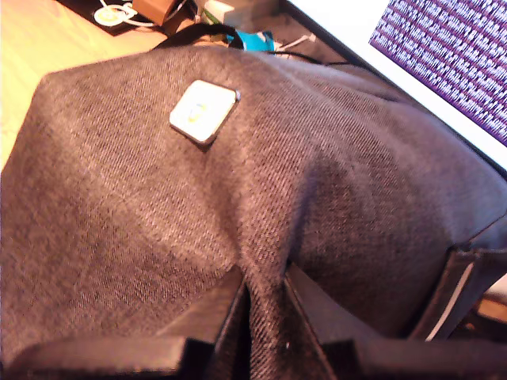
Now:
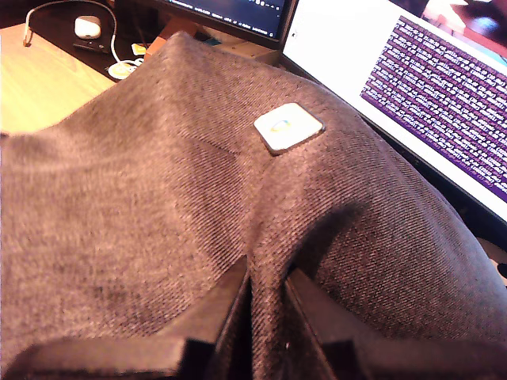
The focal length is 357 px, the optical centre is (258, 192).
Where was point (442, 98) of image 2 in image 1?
[458, 44]
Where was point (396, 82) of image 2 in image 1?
[409, 27]
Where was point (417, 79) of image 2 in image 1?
[433, 23]
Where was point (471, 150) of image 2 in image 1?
[486, 101]
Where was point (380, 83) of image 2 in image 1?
[391, 28]
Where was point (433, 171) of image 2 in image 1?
[444, 125]
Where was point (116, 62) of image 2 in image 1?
[103, 6]
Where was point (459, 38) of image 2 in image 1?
out of view
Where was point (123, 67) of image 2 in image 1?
[110, 13]
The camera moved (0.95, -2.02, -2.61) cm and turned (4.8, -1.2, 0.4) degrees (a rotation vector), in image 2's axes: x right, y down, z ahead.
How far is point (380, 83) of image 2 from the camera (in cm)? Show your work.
Same point in image 1: (391, 28)
Lens distortion: small
Without the rotation = (391, 28) rotated by (-4.8, 1.2, -0.4) degrees = (394, 61)
Parallax in y = 61 - 83 = -22 px
Pixels from centre = 61 - 192 = -131 px
Depth = (focal length * move down - pixels from centre * move ahead) / parallax = (357 * (-2.02) - (-131) * (-2.61)) / (-22) = (-721.14 - 341.91) / (-22) = -1063.05 / (-22) = 48.3 cm
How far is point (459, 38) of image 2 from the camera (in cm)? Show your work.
Same point in image 1: out of view, so can't triangulate
Estimated depth: about 40.1 cm
